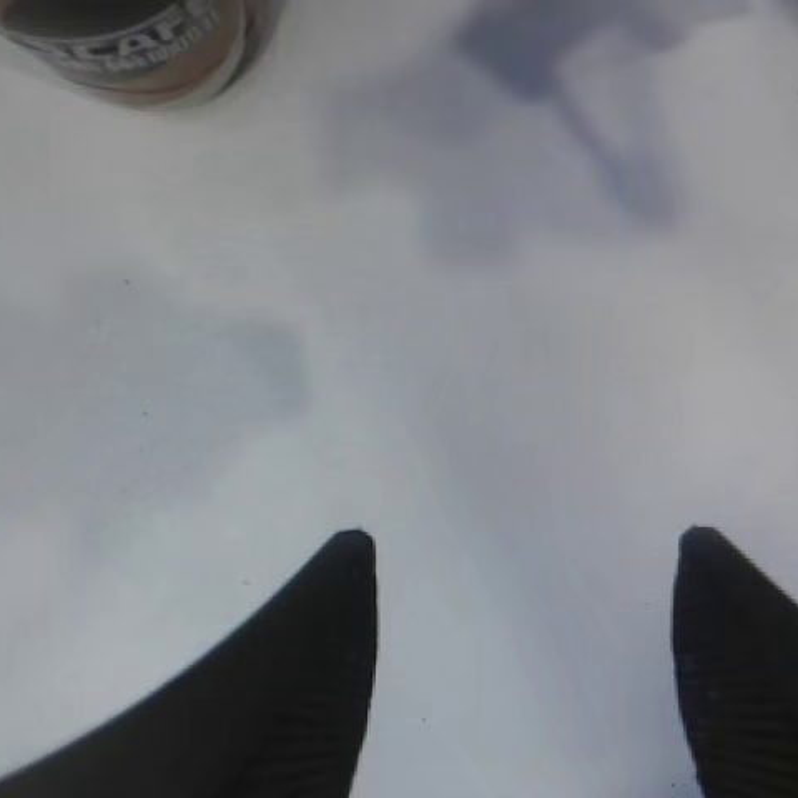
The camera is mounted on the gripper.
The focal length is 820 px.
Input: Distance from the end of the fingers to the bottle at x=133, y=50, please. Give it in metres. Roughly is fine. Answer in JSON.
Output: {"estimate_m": 0.14}
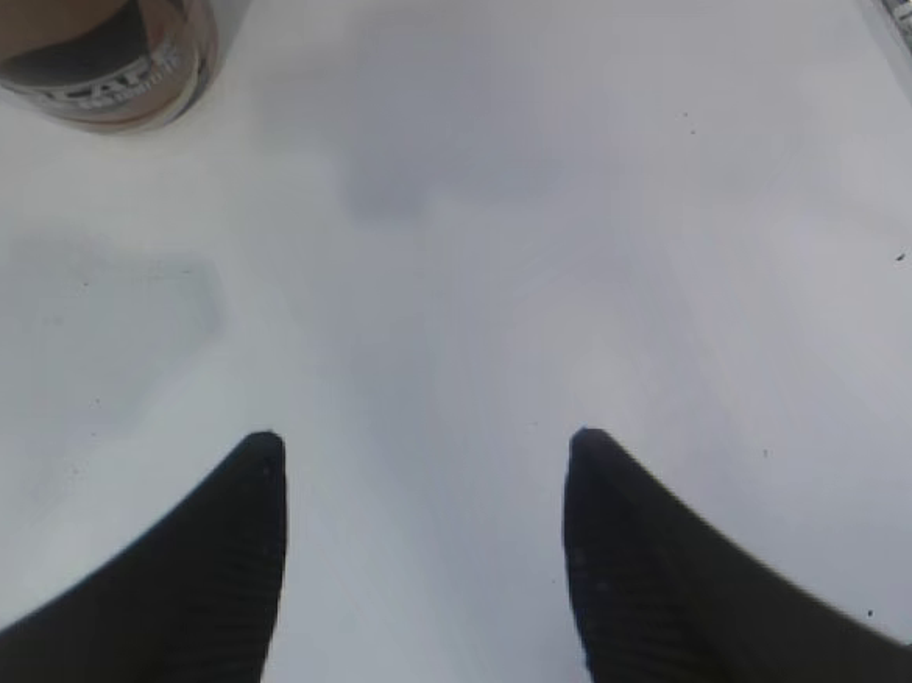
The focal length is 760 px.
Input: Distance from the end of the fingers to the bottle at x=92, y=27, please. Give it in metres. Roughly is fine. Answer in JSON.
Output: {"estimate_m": 0.11}
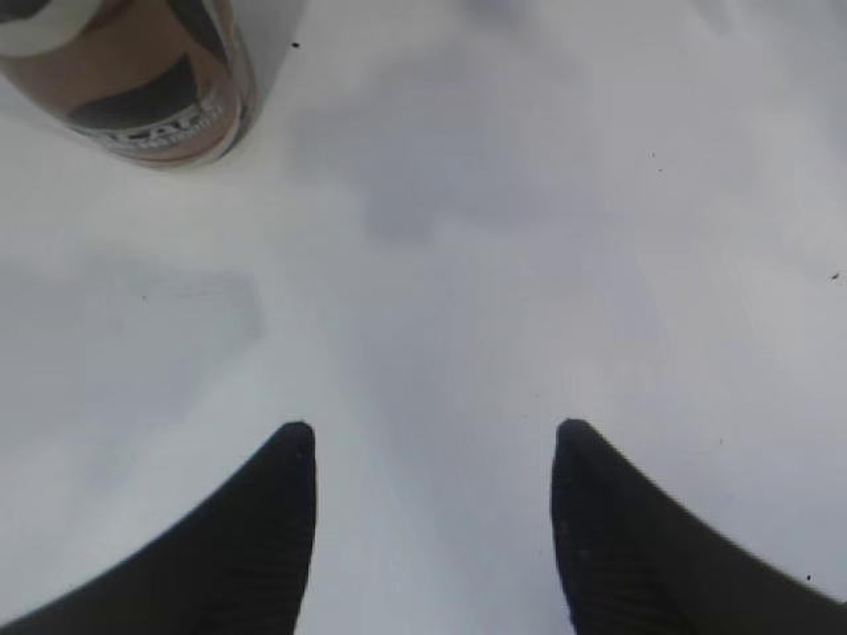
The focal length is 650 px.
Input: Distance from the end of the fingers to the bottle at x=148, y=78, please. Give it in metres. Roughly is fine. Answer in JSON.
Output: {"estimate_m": 0.11}
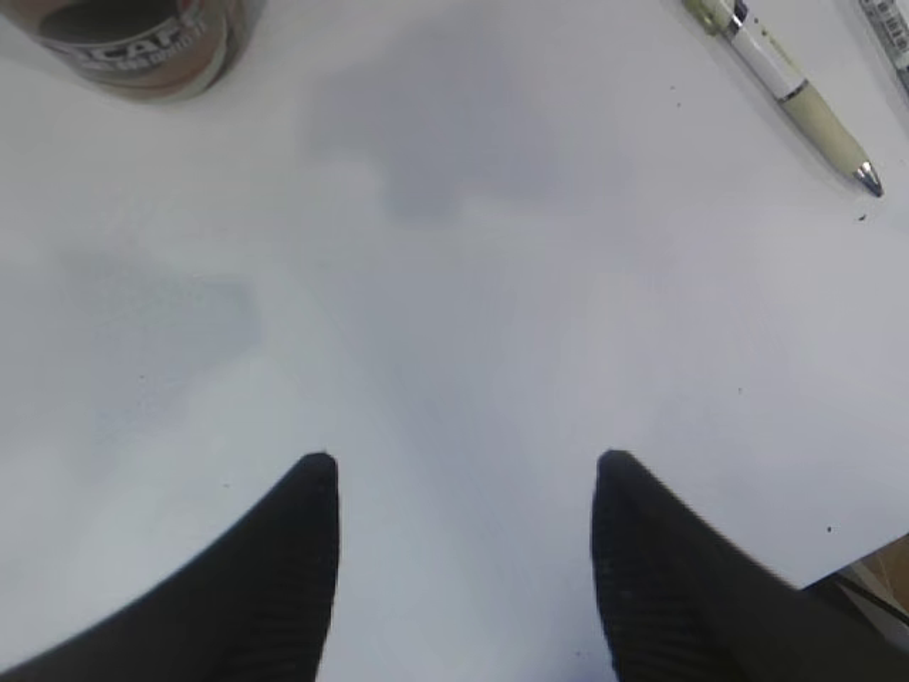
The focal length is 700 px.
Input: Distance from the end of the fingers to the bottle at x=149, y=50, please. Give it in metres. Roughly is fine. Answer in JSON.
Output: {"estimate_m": 0.15}
